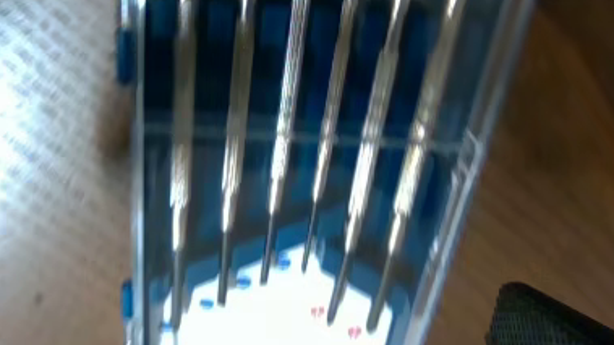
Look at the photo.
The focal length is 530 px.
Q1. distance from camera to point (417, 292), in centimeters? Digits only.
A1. 15

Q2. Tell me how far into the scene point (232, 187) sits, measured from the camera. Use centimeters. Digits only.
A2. 12

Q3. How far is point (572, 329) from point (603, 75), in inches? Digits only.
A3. 3

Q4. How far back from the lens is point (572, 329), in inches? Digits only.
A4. 3

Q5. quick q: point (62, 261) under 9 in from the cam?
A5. yes

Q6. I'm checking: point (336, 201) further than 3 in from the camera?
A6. yes

